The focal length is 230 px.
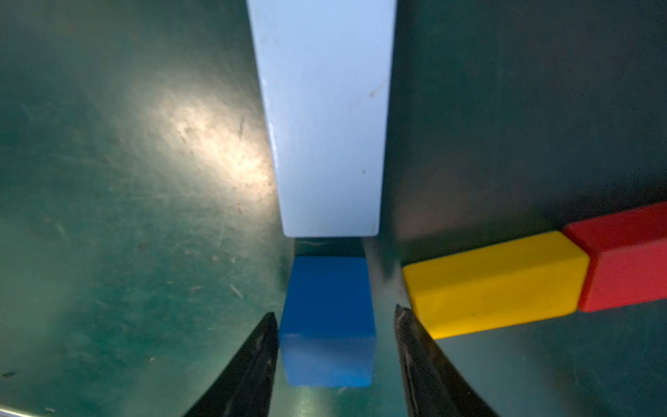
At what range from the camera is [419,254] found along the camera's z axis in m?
0.092

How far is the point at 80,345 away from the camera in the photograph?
0.390 ft

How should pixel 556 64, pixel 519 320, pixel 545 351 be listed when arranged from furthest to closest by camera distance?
pixel 545 351, pixel 519 320, pixel 556 64

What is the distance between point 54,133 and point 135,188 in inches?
0.94

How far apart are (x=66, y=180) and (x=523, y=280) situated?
0.509 ft

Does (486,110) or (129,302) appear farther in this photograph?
(129,302)

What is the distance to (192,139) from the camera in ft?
0.230

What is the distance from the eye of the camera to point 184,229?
85 mm

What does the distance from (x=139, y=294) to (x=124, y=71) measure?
8.5 centimetres

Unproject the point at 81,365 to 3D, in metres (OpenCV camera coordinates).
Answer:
(-0.136, 0.082, 0.127)

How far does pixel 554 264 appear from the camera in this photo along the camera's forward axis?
78 millimetres

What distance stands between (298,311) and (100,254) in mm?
82

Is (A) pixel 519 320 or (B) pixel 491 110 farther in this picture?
(A) pixel 519 320

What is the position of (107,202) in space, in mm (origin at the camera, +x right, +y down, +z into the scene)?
(-77, 0, 80)

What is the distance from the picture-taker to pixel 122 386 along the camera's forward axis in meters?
0.139

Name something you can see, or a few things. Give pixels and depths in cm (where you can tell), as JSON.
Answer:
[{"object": "dark blue cube", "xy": [326, 318], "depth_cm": 7.4}, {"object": "yellow block", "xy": [494, 284], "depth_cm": 8.1}, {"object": "light blue block", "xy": [324, 119], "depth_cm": 5.6}, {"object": "red block", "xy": [627, 260]}]

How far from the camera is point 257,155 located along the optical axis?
7.2 cm

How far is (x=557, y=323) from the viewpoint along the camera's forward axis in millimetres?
113
